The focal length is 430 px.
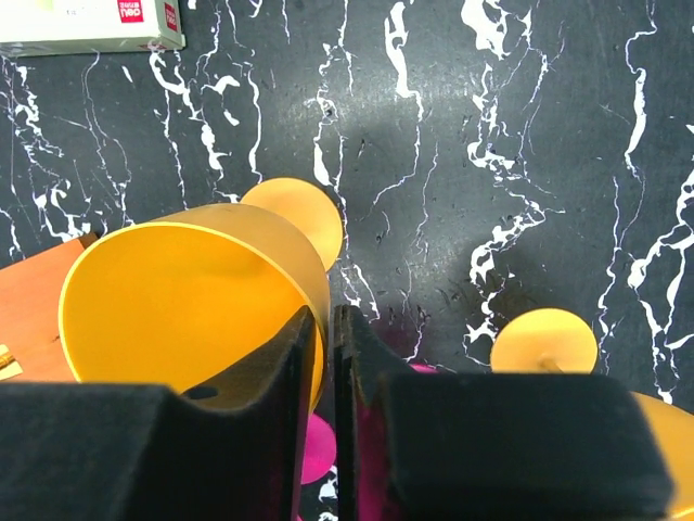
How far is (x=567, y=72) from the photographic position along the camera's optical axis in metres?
0.25

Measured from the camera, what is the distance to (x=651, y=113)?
25.7 centimetres

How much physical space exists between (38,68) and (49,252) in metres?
0.12

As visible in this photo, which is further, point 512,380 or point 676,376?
point 676,376

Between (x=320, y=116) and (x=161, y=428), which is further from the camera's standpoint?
(x=320, y=116)

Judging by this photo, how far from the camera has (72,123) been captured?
273 mm

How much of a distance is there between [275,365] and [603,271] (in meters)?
0.28

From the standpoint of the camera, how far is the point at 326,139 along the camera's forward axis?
0.885 feet

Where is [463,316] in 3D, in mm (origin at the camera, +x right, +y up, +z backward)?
(82, -36, -301)

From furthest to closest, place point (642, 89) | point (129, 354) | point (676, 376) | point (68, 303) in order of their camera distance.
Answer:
point (676, 376), point (642, 89), point (129, 354), point (68, 303)

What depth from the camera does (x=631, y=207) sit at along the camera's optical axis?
0.900 feet

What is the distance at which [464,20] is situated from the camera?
0.25 meters

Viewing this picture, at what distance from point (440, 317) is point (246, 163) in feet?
0.55

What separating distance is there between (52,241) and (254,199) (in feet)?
0.49

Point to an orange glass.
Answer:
[185,294]

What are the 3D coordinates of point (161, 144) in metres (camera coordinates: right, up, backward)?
(-0.121, 0.077, -0.275)

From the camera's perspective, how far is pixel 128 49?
251 mm

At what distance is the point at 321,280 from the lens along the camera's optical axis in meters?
0.16
